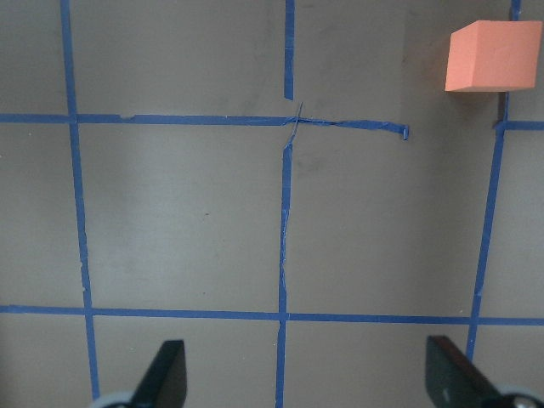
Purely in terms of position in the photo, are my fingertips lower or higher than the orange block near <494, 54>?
lower

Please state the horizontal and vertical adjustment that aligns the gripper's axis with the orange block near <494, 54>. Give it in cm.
right: 19.2 centimetres, up: 17.6 centimetres

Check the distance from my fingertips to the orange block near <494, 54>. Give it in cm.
34.6 centimetres

